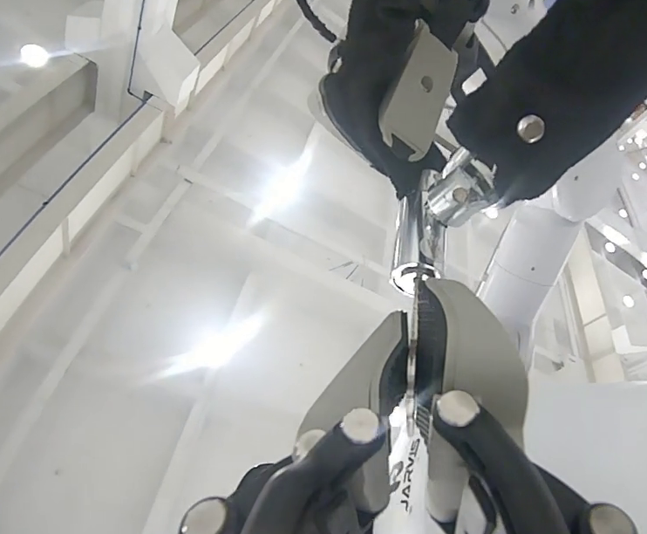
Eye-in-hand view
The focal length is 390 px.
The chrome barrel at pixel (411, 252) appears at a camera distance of 0.13 meters.
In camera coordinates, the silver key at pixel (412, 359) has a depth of 0.11 meters.
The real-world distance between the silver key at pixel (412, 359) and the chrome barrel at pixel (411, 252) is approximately 0.04 meters.
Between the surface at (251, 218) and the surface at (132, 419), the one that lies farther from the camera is the surface at (251, 218).
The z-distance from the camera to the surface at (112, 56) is 3.47 meters.
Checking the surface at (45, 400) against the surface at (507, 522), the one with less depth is the surface at (507, 522).
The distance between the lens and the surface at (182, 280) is 3.13 meters.
